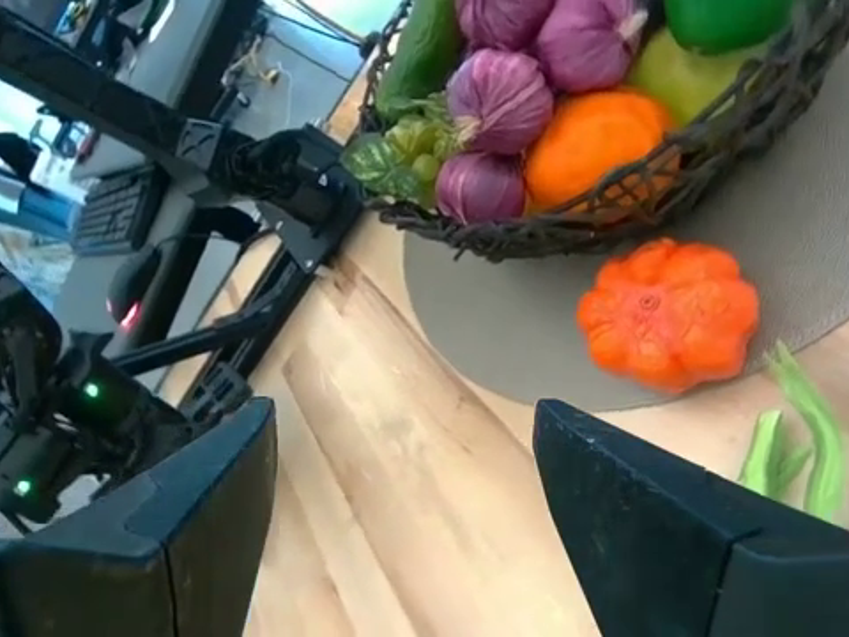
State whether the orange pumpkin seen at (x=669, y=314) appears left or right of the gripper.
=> Right.
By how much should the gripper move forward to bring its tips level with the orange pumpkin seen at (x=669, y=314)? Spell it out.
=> Sixteen centimetres.
